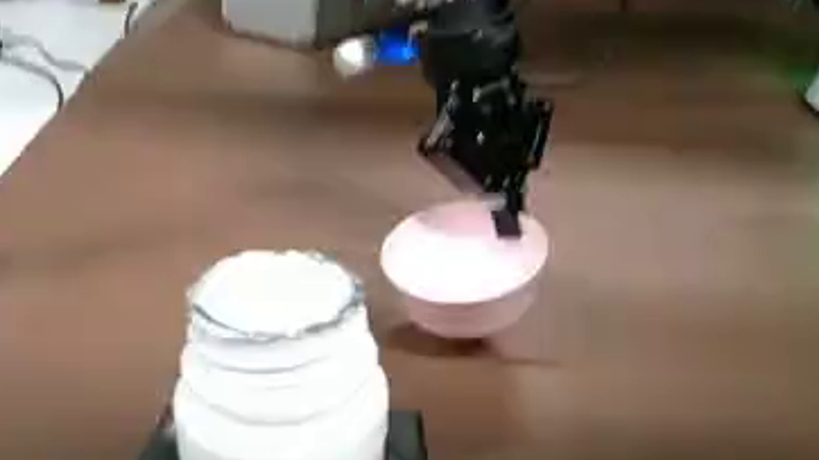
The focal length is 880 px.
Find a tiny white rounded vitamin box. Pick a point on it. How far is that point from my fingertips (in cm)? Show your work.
Where the fingertips would meet: pixel (294, 454), depth: about 15.6 cm
Tiny white rounded vitamin box: pixel (277, 440), depth: about 12.3 cm
Ahead = object depth - fingertip depth = 12.3 - 15.6 = -3.3 cm
Right of the fingertips: about -0.1 cm
Down from the fingertips: about -1.3 cm
Straight-line distance = sqrt(ahead^2 + right^2 + down^2) = sqrt((-3.3)^2 + (-0.1)^2 + (-1.3)^2) = 3.5 cm
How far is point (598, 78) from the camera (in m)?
1.201
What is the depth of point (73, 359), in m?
0.619
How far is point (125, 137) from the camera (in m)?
0.953
